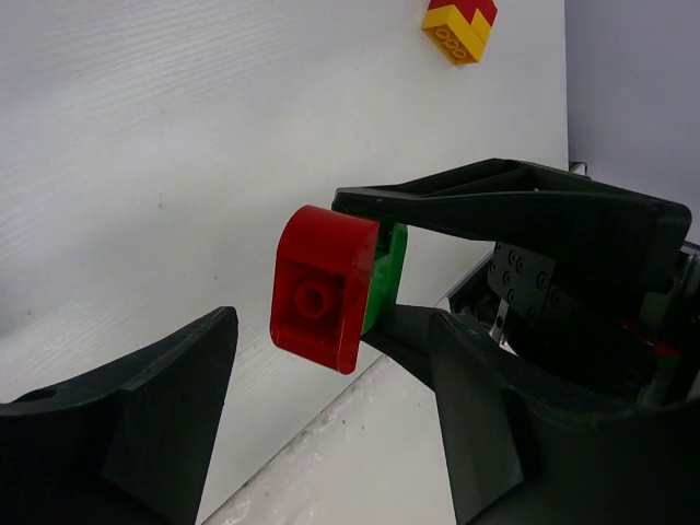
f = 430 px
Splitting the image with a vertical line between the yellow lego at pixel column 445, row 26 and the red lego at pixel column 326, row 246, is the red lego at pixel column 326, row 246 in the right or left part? left
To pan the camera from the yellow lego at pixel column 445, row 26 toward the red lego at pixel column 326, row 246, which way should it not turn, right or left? right
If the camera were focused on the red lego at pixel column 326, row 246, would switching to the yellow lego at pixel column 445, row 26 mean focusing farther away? yes
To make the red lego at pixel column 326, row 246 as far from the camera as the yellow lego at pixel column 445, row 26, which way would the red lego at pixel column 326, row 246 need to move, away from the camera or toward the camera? away from the camera
